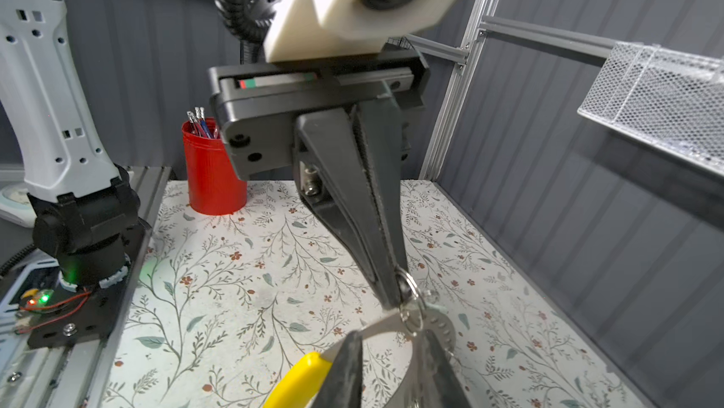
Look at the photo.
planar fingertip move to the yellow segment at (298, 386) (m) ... 0.031 left and 0.016 down
